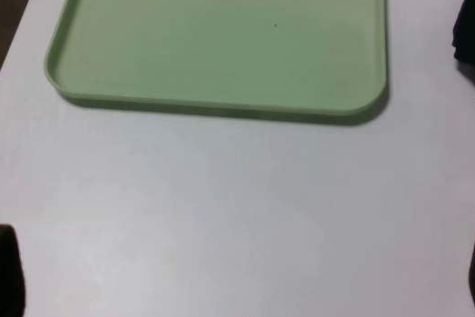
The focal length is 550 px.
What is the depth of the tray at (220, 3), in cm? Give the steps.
Actual size ≈ 25.5 cm
Edges: (62, 12), (384, 12)
Size in pixels = 384 − 62 = 322 px
Distance = focal length × actual size ÷ size in pixels = 550 × 25.5 ÷ 322 = 43.6 cm
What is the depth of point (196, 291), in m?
0.339
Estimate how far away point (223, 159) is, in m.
0.384
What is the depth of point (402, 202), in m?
0.363
